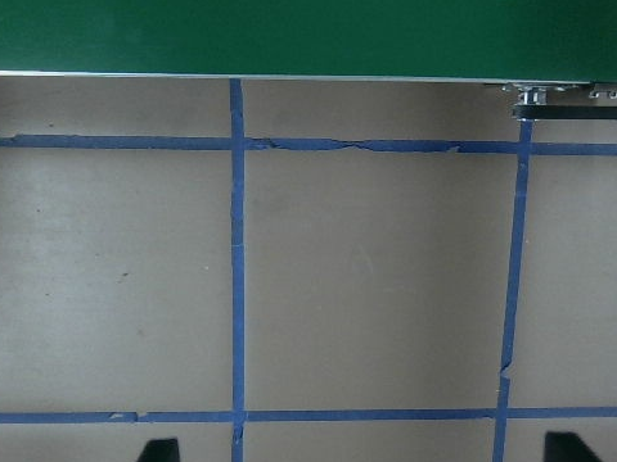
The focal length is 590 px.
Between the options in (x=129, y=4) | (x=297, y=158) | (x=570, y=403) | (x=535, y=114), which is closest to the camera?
(x=129, y=4)

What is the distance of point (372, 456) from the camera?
545 mm

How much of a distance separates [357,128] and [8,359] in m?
0.36

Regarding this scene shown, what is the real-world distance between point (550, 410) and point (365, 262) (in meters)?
0.23

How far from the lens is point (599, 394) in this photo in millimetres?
545

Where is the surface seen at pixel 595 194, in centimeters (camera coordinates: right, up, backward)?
(24.8, 3.2, -51.0)

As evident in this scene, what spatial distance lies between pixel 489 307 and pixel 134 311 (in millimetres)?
309

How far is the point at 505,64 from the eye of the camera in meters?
0.42

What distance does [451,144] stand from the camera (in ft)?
1.63

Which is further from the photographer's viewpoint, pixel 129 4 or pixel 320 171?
pixel 320 171

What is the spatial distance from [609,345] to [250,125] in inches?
14.88

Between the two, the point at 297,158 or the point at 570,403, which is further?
the point at 570,403

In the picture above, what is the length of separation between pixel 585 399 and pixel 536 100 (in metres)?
0.29

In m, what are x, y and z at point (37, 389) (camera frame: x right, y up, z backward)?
(-0.234, -0.138, -0.518)

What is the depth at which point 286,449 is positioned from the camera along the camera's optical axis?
1.770ft

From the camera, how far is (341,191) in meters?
0.50

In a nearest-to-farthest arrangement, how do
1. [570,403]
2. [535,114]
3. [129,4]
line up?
[129,4] → [535,114] → [570,403]

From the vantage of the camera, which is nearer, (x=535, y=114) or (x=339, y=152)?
(x=535, y=114)

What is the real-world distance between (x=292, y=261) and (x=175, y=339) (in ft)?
0.40

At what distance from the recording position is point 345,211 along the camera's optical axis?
1.648ft

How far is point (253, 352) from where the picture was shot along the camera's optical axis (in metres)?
0.52

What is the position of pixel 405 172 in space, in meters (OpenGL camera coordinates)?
(0.082, 0.049, -0.499)

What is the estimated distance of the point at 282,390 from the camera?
52.9 cm
